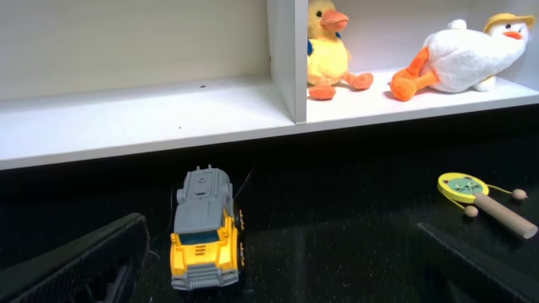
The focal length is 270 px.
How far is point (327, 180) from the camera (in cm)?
36.0
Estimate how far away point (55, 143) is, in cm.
29.4
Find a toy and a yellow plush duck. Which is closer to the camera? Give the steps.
Toy: at (465, 55), depth ≈ 30.9 cm
Yellow plush duck: at (328, 54), depth ≈ 34.9 cm
Compare the depths: 30.9 < 34.9
Answer: toy
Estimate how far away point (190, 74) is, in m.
0.44
